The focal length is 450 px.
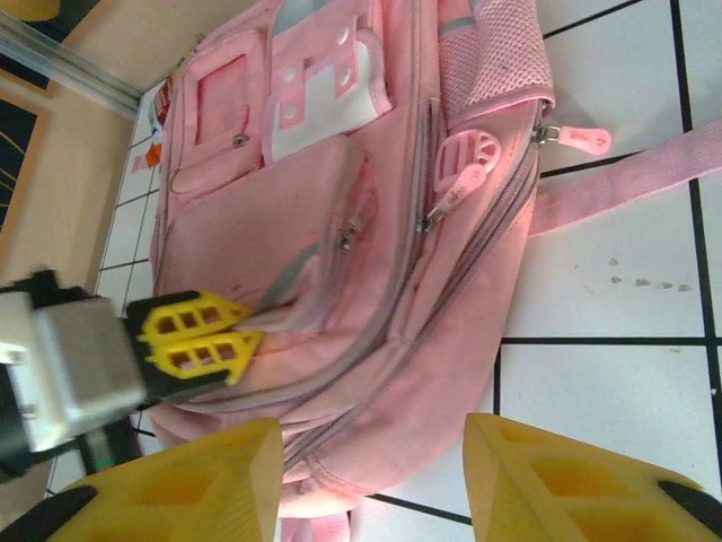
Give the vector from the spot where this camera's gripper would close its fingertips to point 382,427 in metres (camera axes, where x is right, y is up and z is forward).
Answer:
(0.010, -0.045, 0.140)

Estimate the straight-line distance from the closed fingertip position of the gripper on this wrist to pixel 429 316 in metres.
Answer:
0.14

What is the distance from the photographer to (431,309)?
0.23 metres

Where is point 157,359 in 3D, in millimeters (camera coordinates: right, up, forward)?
(-100, -41, 219)

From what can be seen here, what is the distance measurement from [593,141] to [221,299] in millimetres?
229

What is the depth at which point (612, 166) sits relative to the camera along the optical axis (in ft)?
0.80

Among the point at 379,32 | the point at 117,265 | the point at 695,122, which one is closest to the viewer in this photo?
the point at 695,122

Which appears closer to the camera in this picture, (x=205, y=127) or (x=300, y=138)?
(x=300, y=138)

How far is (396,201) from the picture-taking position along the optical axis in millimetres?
261

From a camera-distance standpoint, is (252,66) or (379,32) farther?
(252,66)

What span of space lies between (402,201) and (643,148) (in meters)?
0.13

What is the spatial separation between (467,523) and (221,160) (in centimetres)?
32.0

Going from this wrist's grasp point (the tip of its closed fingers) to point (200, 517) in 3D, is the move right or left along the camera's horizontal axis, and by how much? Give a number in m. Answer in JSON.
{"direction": "left", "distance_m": 0.023}

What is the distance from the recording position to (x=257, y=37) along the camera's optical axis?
15.14 inches

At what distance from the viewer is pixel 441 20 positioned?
28.1cm

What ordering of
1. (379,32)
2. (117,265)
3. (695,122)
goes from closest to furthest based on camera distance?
(695,122) → (379,32) → (117,265)

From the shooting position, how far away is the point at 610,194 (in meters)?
0.24

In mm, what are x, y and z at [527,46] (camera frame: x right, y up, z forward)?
(89, 122, 236)

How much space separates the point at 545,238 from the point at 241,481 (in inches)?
9.25

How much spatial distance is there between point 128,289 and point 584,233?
547 mm

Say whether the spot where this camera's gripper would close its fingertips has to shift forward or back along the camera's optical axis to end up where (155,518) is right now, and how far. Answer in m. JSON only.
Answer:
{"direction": "back", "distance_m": 0.035}

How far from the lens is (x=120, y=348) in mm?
181

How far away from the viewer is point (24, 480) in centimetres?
63.0

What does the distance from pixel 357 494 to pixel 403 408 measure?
5.8 cm

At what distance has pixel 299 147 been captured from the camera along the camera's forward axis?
32.6 centimetres

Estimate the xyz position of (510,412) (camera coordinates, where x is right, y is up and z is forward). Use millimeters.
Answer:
(83, -76, 246)

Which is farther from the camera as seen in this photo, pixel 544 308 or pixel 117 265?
pixel 117 265
